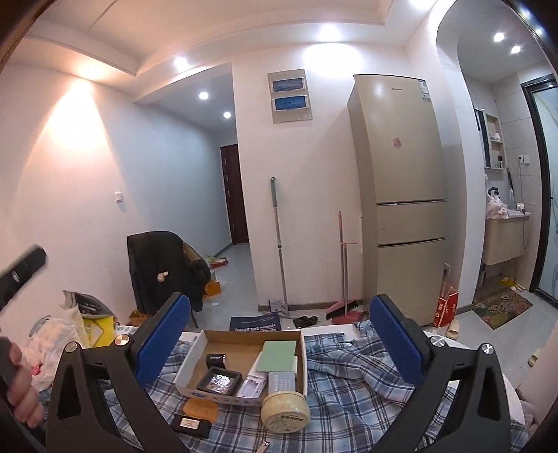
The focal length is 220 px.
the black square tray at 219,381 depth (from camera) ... 330 millimetres.
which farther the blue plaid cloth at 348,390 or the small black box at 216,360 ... The small black box.
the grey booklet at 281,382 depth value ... 307 millimetres.
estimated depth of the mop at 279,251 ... 1744 millimetres.
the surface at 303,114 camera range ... 1528 millimetres.
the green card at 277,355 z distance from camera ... 382 millimetres.
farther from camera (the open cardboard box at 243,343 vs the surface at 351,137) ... The surface at 351,137.
